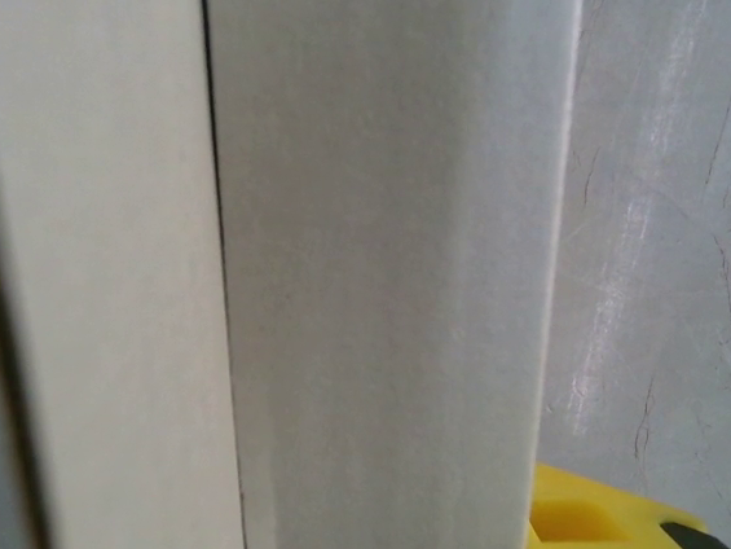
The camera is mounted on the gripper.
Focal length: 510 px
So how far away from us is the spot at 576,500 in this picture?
approx. 7 cm

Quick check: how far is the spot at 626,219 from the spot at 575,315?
approx. 4 cm

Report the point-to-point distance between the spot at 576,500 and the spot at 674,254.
approx. 13 cm

